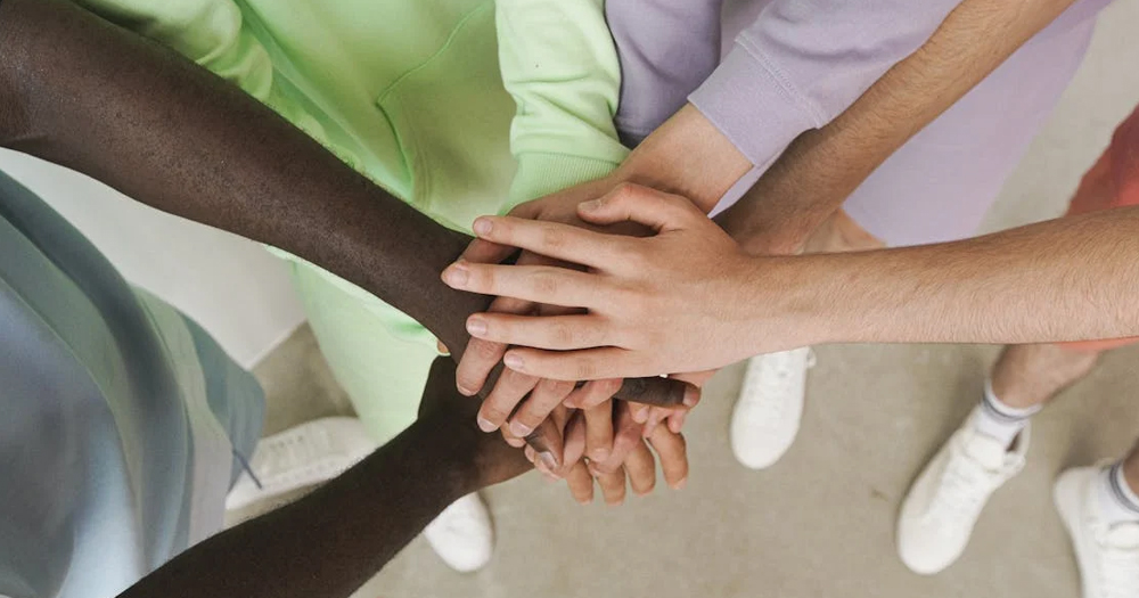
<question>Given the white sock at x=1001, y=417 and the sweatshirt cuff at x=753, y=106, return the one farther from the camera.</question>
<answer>white sock</answer>
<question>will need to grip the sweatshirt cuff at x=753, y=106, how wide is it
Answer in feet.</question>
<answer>0.3</answer>
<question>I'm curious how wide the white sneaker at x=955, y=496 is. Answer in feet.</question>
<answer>0.3</answer>
